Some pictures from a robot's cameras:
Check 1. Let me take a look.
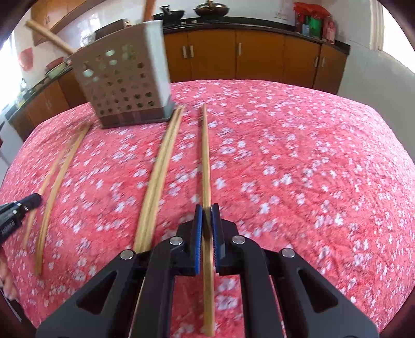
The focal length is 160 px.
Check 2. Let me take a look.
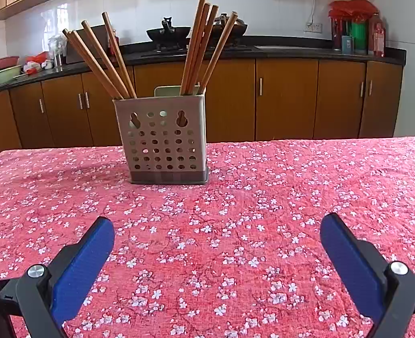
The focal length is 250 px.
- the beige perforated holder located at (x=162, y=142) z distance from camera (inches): 13.7
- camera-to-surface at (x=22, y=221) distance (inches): 11.4
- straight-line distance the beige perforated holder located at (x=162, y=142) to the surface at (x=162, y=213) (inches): 4.0
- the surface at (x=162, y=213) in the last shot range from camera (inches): 12.4
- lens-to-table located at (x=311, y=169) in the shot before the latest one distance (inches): 5.7
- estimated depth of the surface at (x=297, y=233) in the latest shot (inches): 10.7
